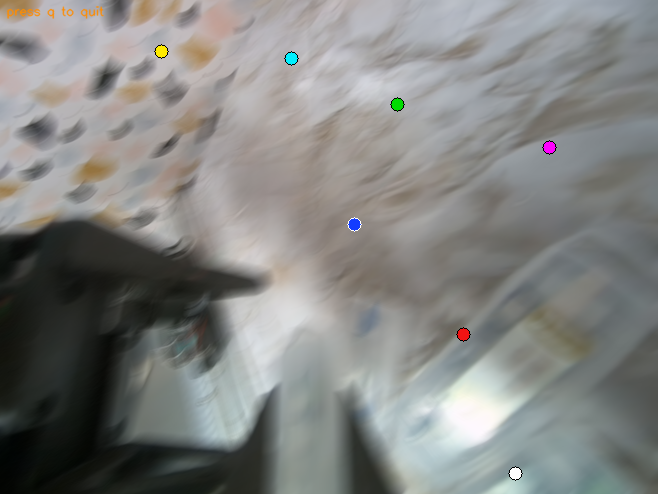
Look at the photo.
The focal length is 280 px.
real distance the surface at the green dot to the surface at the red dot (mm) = 164
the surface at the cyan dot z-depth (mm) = 349
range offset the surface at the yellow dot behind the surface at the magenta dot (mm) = 322
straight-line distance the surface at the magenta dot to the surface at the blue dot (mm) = 127
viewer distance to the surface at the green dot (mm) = 224
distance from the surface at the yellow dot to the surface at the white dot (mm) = 671
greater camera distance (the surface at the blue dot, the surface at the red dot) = surface at the blue dot
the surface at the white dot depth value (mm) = 136
